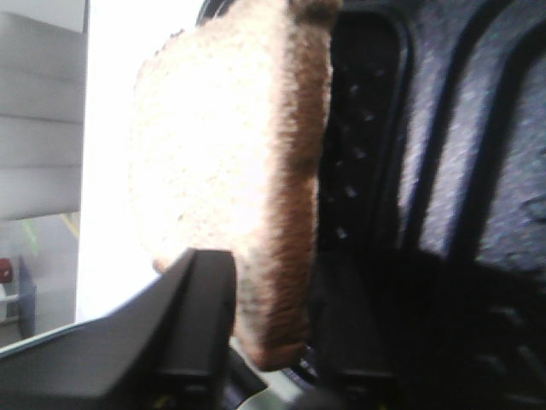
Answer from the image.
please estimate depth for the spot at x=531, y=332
3.8in.

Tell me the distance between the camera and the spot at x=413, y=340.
3.2in.

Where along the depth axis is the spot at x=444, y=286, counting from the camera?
4.4in.

